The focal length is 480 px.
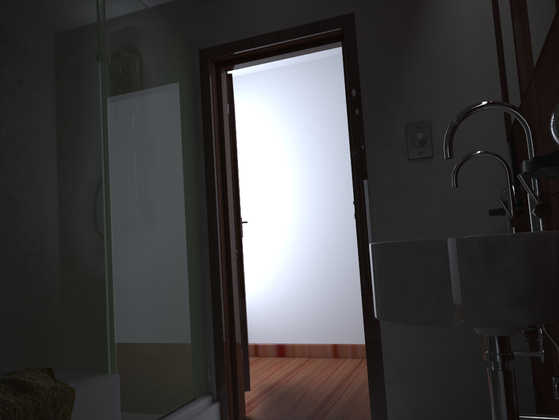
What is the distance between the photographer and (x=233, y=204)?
8.78ft

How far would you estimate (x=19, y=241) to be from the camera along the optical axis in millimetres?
2043

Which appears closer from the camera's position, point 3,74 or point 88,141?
point 88,141

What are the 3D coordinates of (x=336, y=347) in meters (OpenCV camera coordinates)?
(0.45, 1.09, 3.86)

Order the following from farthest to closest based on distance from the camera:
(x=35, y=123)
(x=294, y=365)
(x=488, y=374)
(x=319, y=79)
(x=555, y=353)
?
1. (x=319, y=79)
2. (x=294, y=365)
3. (x=35, y=123)
4. (x=555, y=353)
5. (x=488, y=374)

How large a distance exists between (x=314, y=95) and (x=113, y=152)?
2.42m

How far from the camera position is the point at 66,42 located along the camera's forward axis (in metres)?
2.02

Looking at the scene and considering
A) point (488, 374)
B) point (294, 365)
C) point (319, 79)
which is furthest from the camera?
point (319, 79)

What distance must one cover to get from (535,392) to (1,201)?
2352 mm

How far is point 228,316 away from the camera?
2.56m

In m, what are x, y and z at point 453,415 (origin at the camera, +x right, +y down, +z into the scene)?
(0.75, 0.88, 2.08)

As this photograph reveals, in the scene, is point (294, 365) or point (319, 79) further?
point (319, 79)

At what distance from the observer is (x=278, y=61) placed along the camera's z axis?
13.4ft

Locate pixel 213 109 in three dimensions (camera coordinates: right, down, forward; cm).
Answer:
(-36, -55, 263)

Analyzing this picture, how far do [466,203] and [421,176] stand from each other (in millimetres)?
225

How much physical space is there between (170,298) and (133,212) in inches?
18.2

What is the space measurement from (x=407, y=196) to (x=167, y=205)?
1.12 m

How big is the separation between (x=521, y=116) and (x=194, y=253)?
1787 mm

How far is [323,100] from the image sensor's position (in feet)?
13.3

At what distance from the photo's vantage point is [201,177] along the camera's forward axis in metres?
2.60

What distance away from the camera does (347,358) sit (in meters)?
3.82

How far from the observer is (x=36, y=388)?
1.50 metres
